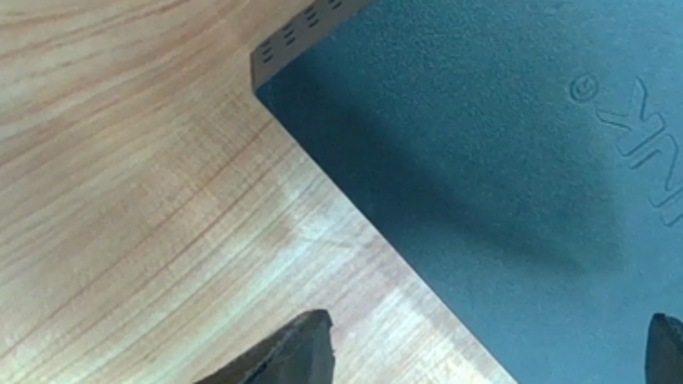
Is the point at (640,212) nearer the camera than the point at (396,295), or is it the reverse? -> Closer: the point at (640,212)
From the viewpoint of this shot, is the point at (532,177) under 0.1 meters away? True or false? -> False.
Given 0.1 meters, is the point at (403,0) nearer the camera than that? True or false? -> False.
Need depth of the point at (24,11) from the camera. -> Depth: 0.145 meters.
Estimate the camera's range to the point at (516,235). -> Close to 0.151 meters.
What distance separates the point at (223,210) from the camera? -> It's 0.166 meters away.
